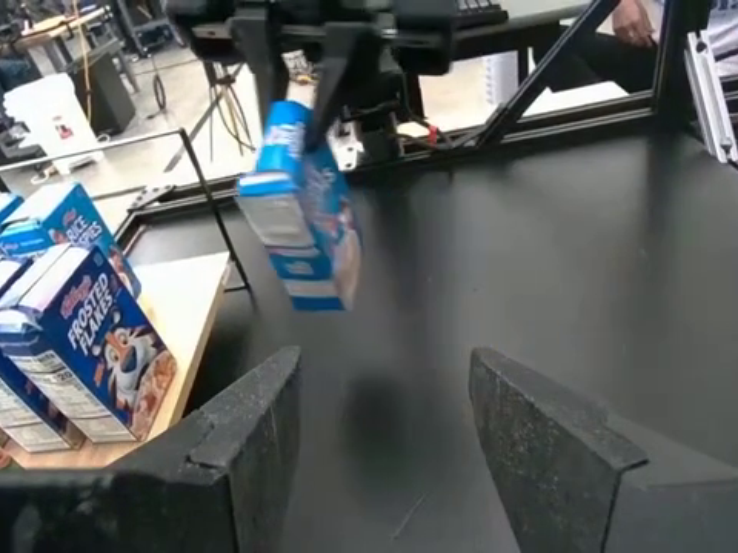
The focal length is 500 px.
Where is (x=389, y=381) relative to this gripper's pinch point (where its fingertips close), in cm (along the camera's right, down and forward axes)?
(1.1, 6.3, 28.2)

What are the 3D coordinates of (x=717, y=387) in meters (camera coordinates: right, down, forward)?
(0.228, 0.073, 0.336)

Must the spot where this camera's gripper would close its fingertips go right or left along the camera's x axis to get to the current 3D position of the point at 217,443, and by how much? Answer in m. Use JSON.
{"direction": "left", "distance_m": 0.024}

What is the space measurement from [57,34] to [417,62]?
4388 millimetres

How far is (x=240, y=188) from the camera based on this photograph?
27.1cm

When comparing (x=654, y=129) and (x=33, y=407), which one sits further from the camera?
(x=654, y=129)

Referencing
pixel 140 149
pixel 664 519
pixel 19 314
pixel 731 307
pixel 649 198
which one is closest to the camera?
pixel 664 519

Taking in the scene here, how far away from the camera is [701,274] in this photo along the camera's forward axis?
16.46 inches

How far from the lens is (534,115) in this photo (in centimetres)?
66.8

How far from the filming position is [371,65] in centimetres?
32.1

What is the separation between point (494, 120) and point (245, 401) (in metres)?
0.612

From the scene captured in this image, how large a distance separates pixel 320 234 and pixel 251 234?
1.128 ft

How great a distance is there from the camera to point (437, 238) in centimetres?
53.0

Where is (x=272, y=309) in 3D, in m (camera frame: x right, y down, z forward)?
(-0.096, 0.033, 0.492)

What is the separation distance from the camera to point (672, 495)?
0.051 m

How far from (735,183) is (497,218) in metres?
0.229

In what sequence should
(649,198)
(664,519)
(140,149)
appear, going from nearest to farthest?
(664,519) → (649,198) → (140,149)

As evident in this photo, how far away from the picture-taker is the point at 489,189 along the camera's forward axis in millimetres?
586

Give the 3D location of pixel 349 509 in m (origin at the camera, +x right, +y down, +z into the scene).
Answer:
(-0.013, 0.149, 0.316)

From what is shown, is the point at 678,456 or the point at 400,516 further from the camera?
the point at 400,516

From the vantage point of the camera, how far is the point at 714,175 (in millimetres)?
522

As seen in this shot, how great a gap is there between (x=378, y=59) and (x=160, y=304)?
0.289 meters

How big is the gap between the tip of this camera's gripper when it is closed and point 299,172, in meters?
0.187

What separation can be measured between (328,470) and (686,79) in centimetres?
58.1

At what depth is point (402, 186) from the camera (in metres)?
0.631

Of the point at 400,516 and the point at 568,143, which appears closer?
the point at 400,516

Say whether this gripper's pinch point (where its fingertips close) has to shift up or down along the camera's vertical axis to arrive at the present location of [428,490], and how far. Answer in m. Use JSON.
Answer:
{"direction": "down", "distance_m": 0.116}
